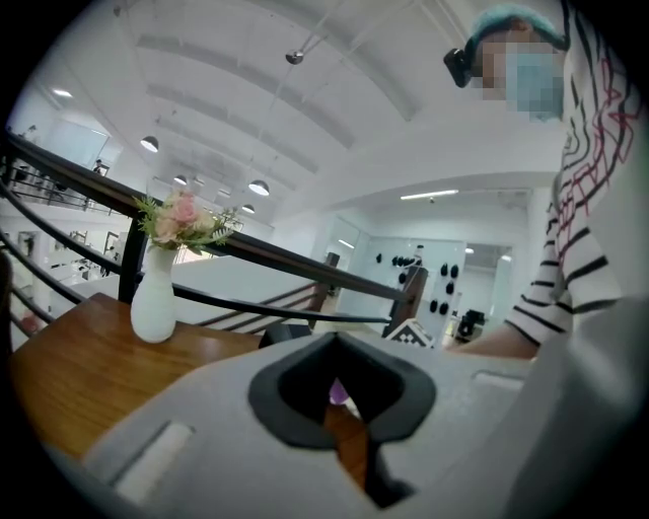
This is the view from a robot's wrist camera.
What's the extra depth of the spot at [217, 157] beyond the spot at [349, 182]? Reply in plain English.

I'd say 3.6 ft.

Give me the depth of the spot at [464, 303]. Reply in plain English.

The spot at [464, 303] sits about 10.0 ft away.

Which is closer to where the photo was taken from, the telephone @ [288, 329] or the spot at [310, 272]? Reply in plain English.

Pretty sure it's the telephone @ [288, 329].

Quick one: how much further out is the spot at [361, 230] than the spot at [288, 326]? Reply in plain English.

The spot at [361, 230] is farther by 13.5 ft.

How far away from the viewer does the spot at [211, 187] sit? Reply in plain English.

Approximately 14.6 ft.

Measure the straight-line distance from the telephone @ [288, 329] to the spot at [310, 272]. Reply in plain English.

approx 0.8 ft

